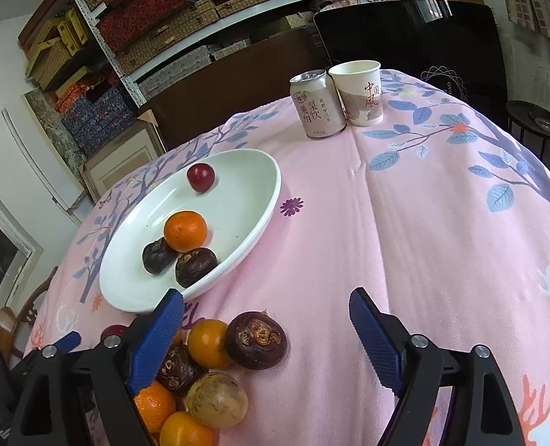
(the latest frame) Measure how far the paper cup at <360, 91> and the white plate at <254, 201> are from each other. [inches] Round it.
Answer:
The distance is about 8 in.
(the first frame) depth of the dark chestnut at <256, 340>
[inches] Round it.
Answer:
About 5 in from the camera.
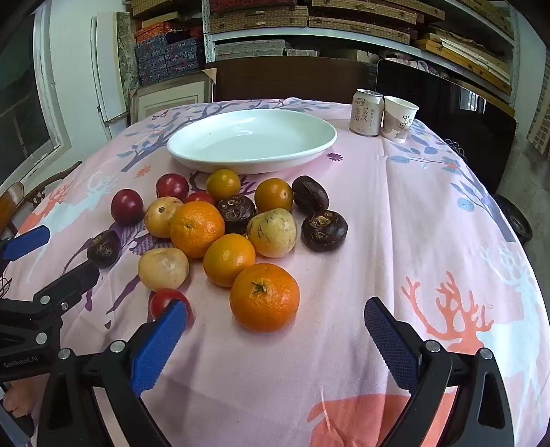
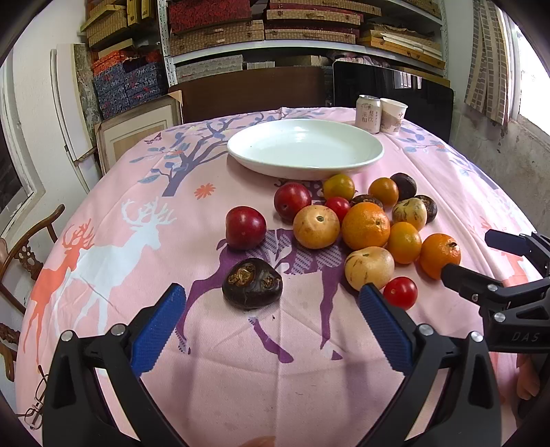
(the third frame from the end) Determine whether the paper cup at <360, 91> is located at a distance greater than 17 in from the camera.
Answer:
No
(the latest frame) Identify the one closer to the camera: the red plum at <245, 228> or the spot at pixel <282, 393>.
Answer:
The spot at pixel <282, 393> is closer to the camera.
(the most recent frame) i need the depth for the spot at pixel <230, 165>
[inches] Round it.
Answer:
The depth is 13 in.
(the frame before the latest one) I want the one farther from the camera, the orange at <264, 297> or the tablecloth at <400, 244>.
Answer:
The tablecloth sits farther back.
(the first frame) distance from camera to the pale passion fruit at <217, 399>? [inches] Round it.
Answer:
I'd say 4 in.
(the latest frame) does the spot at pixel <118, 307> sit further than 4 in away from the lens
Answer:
Yes
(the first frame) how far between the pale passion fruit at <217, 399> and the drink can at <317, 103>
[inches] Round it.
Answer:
That's roughly 13 in.
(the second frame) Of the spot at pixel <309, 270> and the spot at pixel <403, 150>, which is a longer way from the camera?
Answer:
The farther one is the spot at pixel <403, 150>.
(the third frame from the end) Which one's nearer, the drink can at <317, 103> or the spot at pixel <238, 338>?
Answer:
The spot at pixel <238, 338> is in front.
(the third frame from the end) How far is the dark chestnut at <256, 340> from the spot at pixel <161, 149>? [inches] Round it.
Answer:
Roughly 47 in in a straight line.
